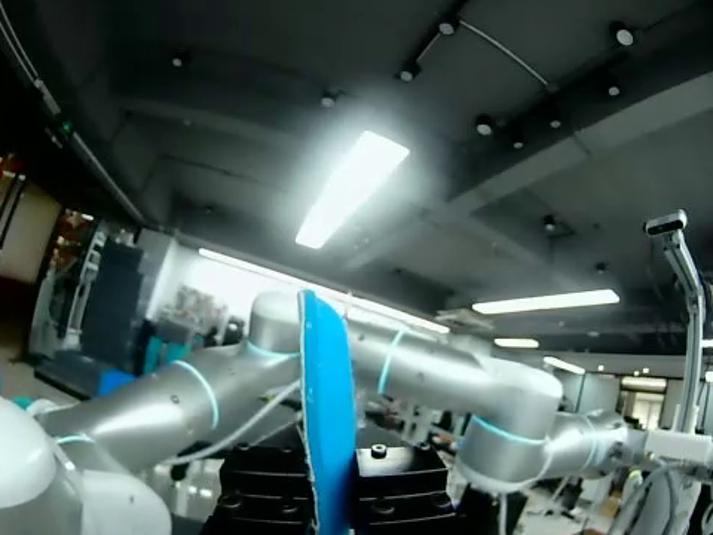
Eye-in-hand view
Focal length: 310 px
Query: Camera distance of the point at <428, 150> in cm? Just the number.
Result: 290
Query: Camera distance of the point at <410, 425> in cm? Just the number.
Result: 200
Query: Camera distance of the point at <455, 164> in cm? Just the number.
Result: 292
